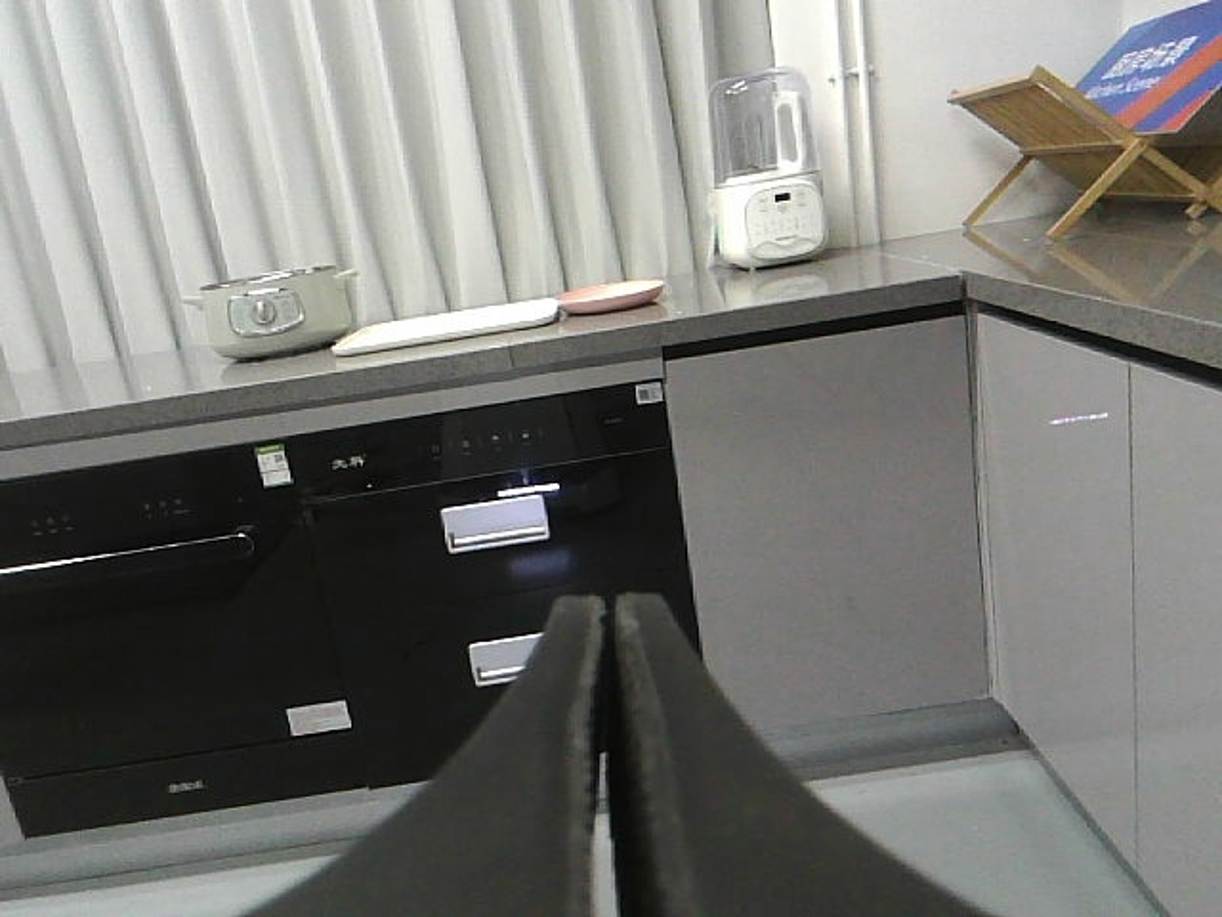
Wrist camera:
Would a ruler show the pot located at (273, 314) as wider than 0.2 feet?
yep
What's the depth to the pot located at (273, 314)? No need to be exact.
approximately 5 feet
Can you measure the pot located at (273, 314) to the pink plate located at (604, 297)? No need to be exact.
approximately 2 feet
What's the depth to the pink plate located at (604, 297)? No need to be exact.
approximately 5 feet
